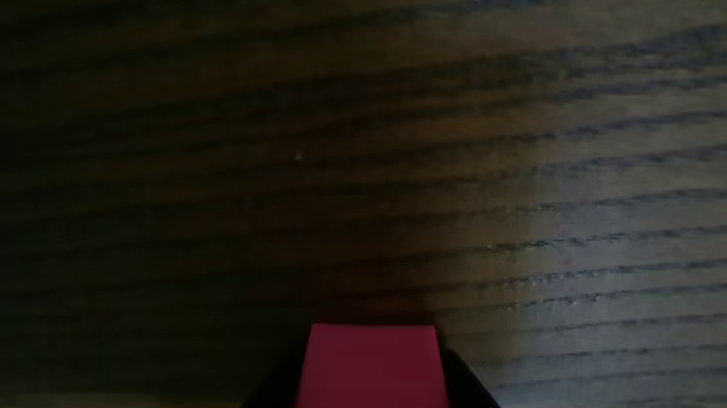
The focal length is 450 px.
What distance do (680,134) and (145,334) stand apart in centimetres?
11.3

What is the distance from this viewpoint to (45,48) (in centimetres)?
7.8

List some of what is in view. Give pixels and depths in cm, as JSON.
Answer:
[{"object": "red cube", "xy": [372, 380], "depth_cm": 7.7}]

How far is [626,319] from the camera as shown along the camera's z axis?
0.094 metres

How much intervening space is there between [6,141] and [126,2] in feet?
0.115

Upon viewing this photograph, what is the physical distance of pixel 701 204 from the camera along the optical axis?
0.283 feet

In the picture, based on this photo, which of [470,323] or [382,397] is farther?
[470,323]

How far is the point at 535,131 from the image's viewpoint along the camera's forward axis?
82mm

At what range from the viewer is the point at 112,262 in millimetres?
90

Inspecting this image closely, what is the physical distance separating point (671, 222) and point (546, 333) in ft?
0.109

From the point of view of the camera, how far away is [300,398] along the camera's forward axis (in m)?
0.073

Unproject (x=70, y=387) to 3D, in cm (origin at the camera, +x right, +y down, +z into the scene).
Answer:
(-6.5, 4.1, 9.9)

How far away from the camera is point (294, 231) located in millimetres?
88

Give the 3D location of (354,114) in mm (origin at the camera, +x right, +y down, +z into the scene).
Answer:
(-2, -16, 81)

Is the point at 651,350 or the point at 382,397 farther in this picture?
the point at 651,350

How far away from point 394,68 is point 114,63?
4.9 centimetres

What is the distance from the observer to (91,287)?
9.2cm
